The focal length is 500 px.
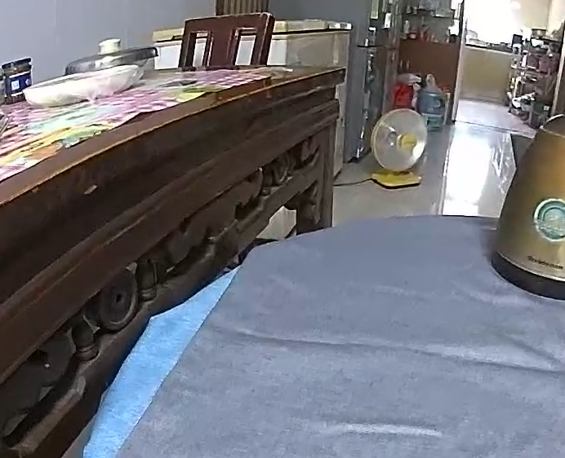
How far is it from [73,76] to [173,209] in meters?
0.460

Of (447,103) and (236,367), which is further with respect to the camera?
(447,103)

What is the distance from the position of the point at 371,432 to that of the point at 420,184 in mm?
2450

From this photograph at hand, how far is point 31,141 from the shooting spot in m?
0.458

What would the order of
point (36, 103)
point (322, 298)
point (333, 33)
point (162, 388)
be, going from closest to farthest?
point (162, 388) < point (322, 298) < point (36, 103) < point (333, 33)

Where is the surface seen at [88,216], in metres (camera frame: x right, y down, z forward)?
(-0.159, -0.017, 0.389)

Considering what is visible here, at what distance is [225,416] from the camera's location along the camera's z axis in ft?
1.240

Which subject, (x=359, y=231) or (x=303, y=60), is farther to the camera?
(x=303, y=60)

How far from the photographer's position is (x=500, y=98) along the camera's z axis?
4496 millimetres

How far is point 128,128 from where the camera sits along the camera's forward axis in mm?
459

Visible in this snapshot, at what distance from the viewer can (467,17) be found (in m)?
4.109

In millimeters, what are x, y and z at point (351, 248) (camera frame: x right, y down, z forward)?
(89, 25, 648)

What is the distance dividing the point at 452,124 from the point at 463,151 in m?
0.965

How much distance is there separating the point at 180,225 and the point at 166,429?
0.239 meters

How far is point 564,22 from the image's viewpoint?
378.5 centimetres

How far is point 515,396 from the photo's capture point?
37.8 centimetres

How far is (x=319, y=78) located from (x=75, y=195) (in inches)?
23.22

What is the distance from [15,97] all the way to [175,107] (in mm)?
567

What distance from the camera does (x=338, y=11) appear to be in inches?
107.86

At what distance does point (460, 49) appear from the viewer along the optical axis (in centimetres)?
416.3

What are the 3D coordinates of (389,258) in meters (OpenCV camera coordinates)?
(0.133, 0.037, 0.615)

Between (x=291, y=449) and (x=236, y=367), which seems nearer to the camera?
(x=291, y=449)

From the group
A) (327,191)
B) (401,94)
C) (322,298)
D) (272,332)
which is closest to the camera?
(272,332)
